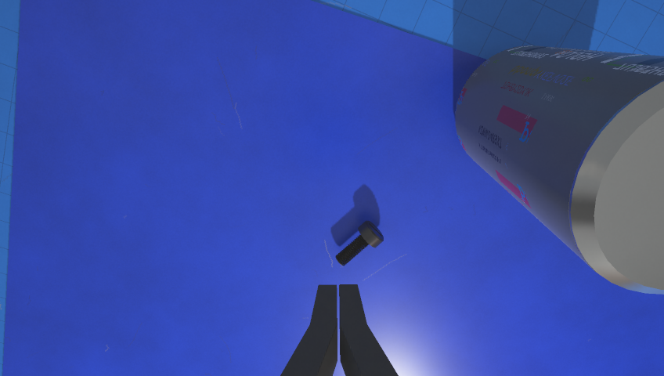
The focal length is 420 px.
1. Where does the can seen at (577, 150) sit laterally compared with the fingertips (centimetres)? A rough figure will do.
6 centimetres right.
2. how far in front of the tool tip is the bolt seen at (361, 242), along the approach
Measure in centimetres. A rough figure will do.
8 centimetres.
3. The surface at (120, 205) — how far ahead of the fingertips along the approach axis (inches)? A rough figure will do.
4 inches.
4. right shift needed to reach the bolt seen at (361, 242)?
Yes.
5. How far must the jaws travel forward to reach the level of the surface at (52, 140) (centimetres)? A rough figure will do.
9 centimetres.
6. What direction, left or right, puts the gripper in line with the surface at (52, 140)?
Left.
